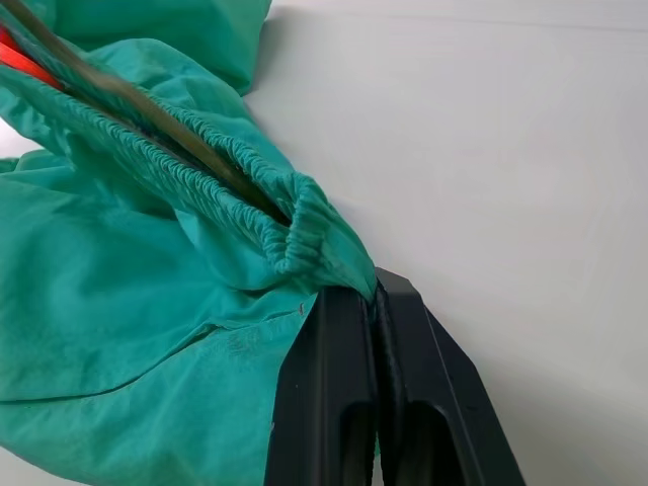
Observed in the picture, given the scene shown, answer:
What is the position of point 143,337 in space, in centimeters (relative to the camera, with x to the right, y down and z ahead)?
(-6.2, 3.3, 13.8)

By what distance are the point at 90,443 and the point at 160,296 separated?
2.02 inches

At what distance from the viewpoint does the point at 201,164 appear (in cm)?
10.2

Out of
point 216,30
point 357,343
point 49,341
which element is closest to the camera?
point 357,343

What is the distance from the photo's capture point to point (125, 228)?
16.5 cm

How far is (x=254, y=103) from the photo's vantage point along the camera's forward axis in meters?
0.265

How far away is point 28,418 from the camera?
0.423 ft

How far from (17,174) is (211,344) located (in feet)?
0.478

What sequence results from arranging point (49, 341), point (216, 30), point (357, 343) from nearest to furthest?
point (357, 343)
point (49, 341)
point (216, 30)

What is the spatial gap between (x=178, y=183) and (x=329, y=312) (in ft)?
0.211

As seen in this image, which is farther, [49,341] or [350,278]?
[49,341]

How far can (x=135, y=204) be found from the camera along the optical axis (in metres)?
0.170

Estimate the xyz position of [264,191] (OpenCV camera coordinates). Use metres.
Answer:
(-0.013, -0.012, 0.090)

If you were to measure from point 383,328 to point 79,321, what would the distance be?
0.124 meters

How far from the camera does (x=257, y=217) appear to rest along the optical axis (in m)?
0.089

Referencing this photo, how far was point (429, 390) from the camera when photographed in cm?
6.0

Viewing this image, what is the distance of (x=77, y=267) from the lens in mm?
156

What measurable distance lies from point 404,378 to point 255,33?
0.884 feet

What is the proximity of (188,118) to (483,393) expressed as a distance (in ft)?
0.309

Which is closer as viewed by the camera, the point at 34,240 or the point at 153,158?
the point at 153,158

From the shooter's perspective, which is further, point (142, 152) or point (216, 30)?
point (216, 30)

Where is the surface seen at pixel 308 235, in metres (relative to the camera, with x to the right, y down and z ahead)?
(-0.002, -0.002, 0.077)

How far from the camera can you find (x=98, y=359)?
0.441 ft
